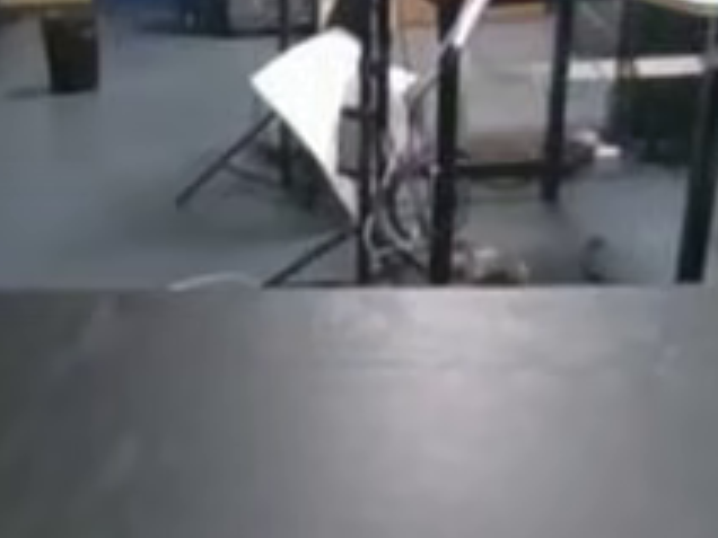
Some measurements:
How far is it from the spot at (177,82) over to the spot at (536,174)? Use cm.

222.9 centimetres

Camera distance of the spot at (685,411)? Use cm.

48.5 centimetres

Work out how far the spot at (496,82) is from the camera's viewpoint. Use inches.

178.4 inches

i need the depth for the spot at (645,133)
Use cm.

408.7 centimetres

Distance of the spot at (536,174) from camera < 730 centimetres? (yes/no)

yes

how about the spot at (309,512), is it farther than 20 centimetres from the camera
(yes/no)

yes

